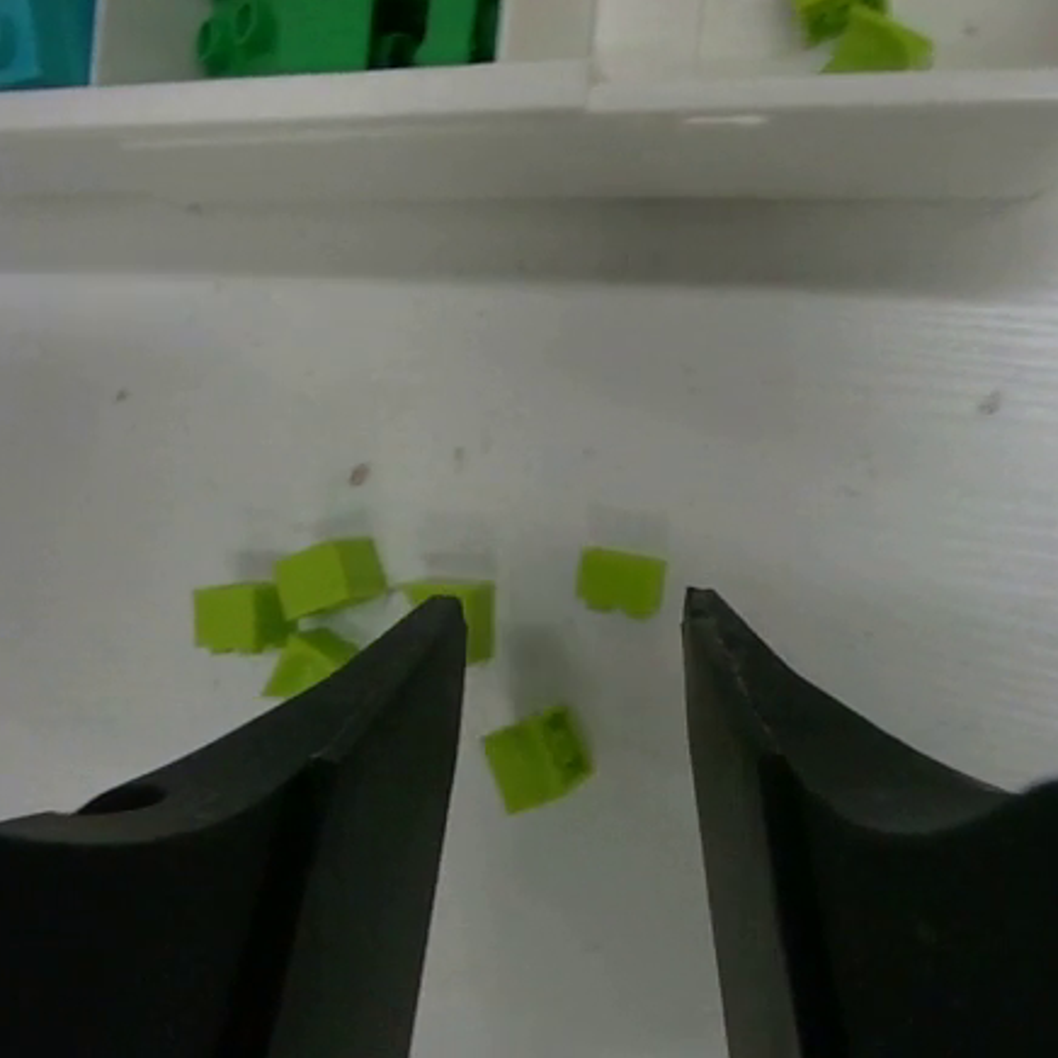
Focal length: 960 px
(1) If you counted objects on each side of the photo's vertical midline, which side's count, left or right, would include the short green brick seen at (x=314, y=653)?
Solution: left
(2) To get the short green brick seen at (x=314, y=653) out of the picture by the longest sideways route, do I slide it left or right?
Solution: right
